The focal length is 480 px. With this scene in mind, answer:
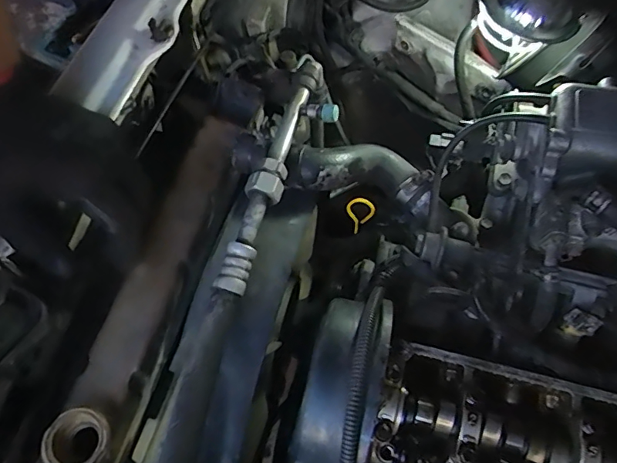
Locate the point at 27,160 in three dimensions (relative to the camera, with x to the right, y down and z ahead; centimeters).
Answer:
(-18.0, -4.5, 30.9)

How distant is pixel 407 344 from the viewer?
396 millimetres

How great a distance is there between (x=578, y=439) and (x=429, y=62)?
414 mm

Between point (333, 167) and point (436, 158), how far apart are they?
110 mm

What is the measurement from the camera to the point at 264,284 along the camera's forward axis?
0.408 m

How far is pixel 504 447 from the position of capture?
355mm

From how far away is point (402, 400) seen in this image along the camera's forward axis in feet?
1.217

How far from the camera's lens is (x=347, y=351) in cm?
32.9

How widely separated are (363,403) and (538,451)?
0.506ft

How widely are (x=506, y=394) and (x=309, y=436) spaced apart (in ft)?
0.595

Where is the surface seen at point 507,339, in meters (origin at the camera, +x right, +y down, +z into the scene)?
(0.162, 0.088, 0.395)

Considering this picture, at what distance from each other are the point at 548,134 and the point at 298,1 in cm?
36.6

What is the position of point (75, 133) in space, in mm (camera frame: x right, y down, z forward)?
(-157, -66, 326)

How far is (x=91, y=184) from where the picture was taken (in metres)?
0.321

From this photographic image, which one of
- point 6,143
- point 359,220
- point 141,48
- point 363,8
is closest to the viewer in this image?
point 6,143

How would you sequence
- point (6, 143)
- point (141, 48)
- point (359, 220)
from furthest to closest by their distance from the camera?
point (359, 220) → point (141, 48) → point (6, 143)

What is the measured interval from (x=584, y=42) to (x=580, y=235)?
18.3 cm

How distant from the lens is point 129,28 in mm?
425

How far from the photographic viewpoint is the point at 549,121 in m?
0.375

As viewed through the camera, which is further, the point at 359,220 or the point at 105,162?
the point at 359,220

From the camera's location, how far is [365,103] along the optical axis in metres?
0.668

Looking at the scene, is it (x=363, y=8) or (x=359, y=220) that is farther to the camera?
(x=363, y=8)

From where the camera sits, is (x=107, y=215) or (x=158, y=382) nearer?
(x=107, y=215)
